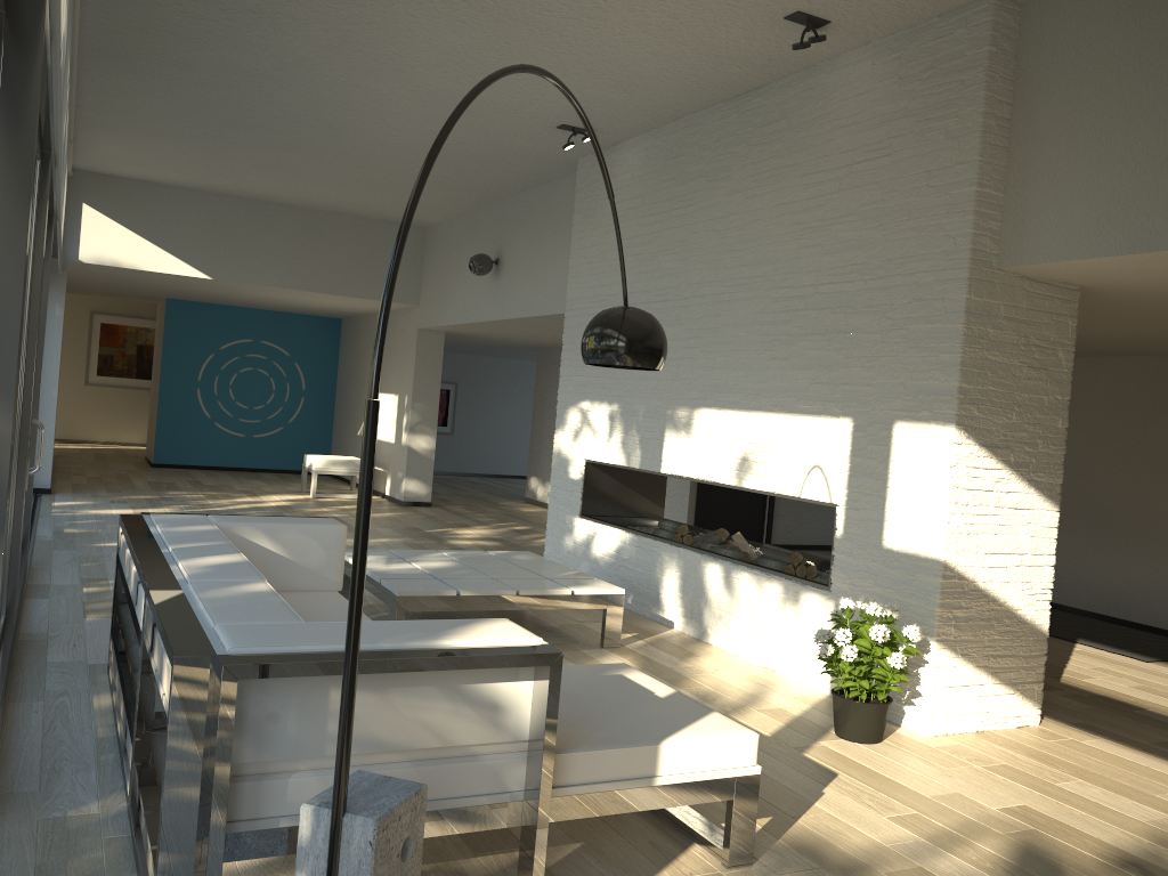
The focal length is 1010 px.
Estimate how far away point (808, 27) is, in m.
4.495
